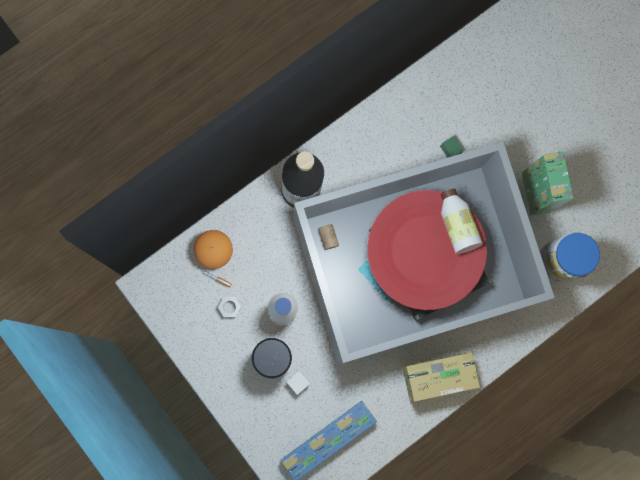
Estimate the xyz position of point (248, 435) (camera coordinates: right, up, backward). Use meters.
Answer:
(-0.137, -0.374, -2.059)

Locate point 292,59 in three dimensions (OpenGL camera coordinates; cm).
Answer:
(-7.9, 51.6, -308.3)

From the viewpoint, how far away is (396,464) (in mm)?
2954

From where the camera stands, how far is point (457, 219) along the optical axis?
6.436ft

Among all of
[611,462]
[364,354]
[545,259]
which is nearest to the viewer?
[364,354]

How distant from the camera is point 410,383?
2013 millimetres

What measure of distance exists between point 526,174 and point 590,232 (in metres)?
0.176

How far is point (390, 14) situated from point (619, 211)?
1.977 ft

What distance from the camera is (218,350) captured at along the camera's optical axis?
6.813 ft

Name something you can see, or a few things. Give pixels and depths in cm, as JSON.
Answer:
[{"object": "bottle", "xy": [301, 177], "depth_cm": 188.8}, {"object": "can", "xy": [271, 358], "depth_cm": 197.0}]

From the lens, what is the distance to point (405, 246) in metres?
2.019

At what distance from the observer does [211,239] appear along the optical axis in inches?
80.12

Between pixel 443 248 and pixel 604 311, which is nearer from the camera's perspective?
pixel 443 248

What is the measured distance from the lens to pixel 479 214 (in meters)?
2.128

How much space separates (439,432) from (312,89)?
1.215m

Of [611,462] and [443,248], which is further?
[611,462]

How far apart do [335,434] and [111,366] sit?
75.7cm

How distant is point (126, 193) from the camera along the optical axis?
1.896 meters
